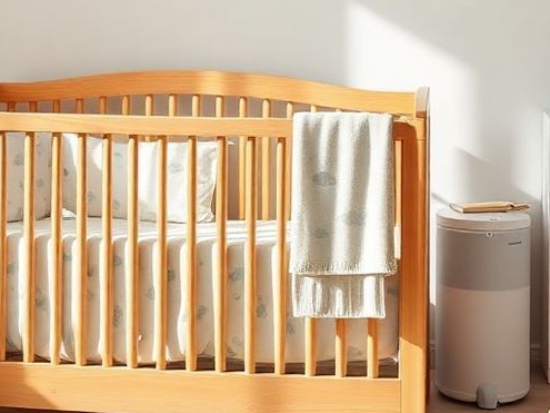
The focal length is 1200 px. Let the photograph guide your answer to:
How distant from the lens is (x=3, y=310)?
2957 millimetres

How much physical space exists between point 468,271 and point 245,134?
33.2 inches

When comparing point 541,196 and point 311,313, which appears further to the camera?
point 541,196

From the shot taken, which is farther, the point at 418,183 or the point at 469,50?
the point at 469,50

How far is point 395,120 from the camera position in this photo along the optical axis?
2.72 metres

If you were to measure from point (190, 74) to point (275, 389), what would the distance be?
1.13m

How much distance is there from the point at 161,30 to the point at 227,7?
0.22 meters

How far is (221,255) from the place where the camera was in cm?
283

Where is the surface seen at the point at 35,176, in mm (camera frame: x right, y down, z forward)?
(-617, -77, 3058)

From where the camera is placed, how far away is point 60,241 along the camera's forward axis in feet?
9.50

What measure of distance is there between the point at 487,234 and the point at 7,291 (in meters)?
1.27

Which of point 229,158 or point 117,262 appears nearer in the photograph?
point 117,262

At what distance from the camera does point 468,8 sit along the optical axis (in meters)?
3.58

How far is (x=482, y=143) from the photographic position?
11.9 ft

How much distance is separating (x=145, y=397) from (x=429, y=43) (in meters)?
1.41

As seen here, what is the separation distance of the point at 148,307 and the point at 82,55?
111 centimetres

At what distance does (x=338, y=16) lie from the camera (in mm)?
3621

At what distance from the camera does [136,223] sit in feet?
9.40

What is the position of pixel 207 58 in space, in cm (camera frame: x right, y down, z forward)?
(-21, -46, 367)

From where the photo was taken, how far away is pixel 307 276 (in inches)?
109

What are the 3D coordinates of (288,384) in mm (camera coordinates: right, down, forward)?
(31, 419, 2864)
